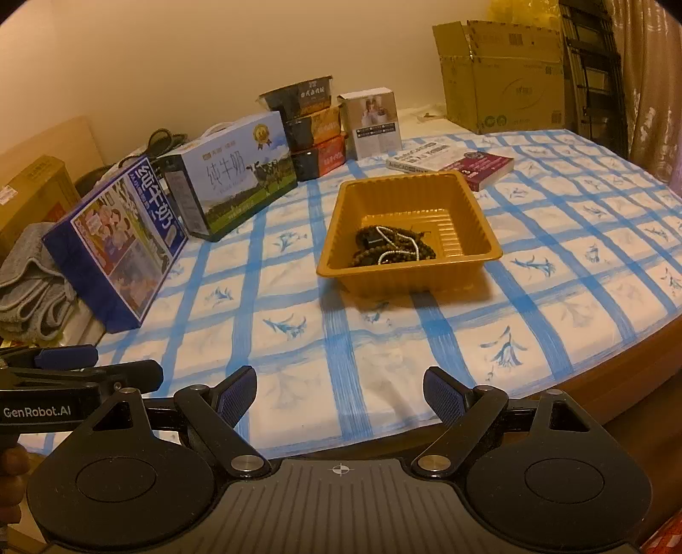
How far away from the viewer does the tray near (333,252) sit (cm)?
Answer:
The tray near (333,252) sits about 39.4 centimetres away.
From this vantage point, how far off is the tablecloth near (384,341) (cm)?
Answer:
The camera is 33.7 centimetres from the tablecloth near (384,341).
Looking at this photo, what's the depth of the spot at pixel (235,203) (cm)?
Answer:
Somewhere near 62.4 centimetres.
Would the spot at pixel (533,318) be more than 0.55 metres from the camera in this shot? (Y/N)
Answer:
N
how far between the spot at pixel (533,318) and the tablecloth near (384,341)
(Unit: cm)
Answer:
About 17.6 centimetres, straight-line.
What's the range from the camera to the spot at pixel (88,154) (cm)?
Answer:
The depth is 105.7 centimetres.
